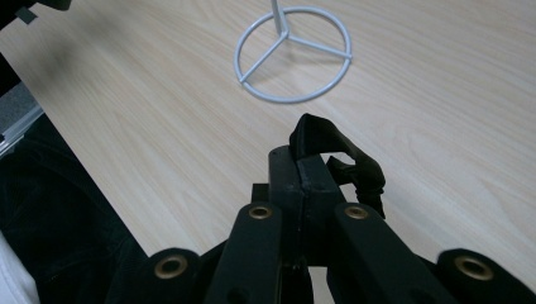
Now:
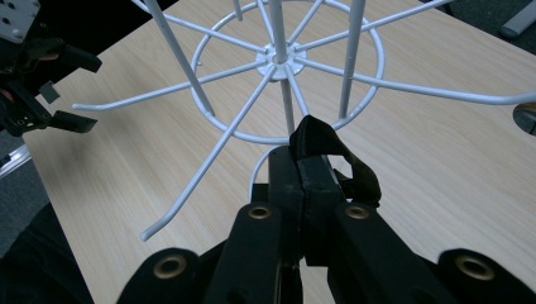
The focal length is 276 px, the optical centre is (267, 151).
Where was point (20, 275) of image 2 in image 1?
[21, 171]
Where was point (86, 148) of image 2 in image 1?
[70, 56]
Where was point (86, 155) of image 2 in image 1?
[70, 61]
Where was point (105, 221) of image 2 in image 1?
[96, 112]
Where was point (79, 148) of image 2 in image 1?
[62, 58]
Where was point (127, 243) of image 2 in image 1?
[119, 126]
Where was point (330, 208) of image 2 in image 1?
on the gripper
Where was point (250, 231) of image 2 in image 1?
on the gripper
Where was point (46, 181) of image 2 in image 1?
[33, 90]
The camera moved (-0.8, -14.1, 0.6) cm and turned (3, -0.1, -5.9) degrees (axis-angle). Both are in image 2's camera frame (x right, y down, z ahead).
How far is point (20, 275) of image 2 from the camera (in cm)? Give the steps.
In image 1: (21, 171)
Lens distortion: small
Corrected for the turn = (21, 171) rotated by (-3, 0.1, 5.9) degrees = (20, 160)
Parallax in y = 160 - 275 = -115 px
Pixels from centre = 160 - 151 = 9 px
Depth = (focal length * move down - pixels from centre * move ahead) / parallax = (276 * (-14.1) - 9 * 0.6) / (-115) = (-3891.6 - 5.4) / (-115) = -3897 / (-115) = 33.9 cm
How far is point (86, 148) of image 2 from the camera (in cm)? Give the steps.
In image 1: (70, 56)
Lens distortion: small
Corrected for the turn = (70, 56) rotated by (-3, 0.1, 5.9) degrees = (84, 53)
Parallax in y = 53 - 148 = -95 px
Pixels from centre = 53 - 151 = -98 px
Depth = (focal length * move down - pixels from centre * move ahead) / parallax = (276 * (-14.1) - (-98) * 0.6) / (-95) = (-3891.6 - (-58.8)) / (-95) = -3832.8 / (-95) = 40.3 cm
